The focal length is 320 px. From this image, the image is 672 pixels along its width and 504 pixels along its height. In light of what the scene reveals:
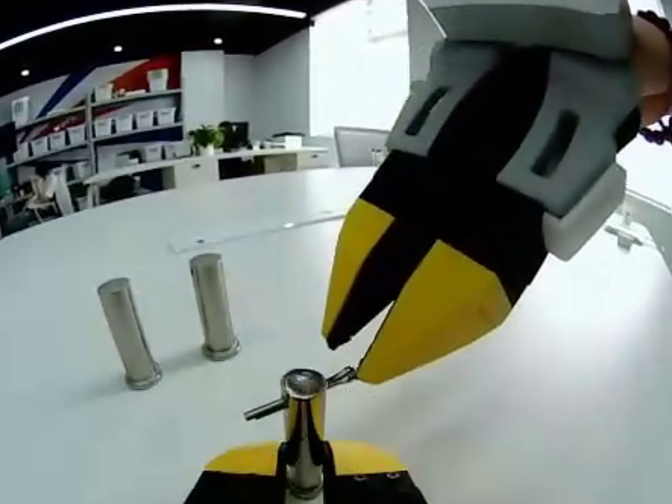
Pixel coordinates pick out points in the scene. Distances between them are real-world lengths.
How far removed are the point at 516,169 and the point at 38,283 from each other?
473mm

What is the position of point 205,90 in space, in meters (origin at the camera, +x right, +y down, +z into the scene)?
(-2.070, -2.817, 4.621)

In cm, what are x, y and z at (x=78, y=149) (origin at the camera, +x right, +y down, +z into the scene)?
(-387.0, -179.9, 361.7)

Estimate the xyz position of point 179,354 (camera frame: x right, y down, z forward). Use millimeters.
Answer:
(-102, 66, 185)

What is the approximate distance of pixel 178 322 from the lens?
0.220 meters

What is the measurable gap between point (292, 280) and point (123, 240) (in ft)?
1.012

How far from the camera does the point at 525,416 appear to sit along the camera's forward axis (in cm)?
14.4

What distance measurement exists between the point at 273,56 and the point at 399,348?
575.6 cm

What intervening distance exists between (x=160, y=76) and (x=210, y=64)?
2.955ft

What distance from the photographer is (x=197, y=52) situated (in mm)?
4374

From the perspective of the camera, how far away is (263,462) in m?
0.077

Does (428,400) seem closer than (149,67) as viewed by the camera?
Yes

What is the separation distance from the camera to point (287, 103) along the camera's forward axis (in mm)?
4606

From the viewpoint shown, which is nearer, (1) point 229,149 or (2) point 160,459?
(2) point 160,459

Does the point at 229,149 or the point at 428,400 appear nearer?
the point at 428,400

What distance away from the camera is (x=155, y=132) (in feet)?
14.121

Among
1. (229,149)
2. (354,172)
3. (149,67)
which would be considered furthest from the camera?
(149,67)

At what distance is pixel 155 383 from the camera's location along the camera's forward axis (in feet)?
0.513

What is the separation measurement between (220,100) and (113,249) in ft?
17.698

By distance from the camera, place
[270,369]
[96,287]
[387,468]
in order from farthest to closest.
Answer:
1. [96,287]
2. [270,369]
3. [387,468]

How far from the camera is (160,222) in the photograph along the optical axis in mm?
503

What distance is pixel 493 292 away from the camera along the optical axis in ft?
0.230

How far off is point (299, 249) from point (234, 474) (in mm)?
309
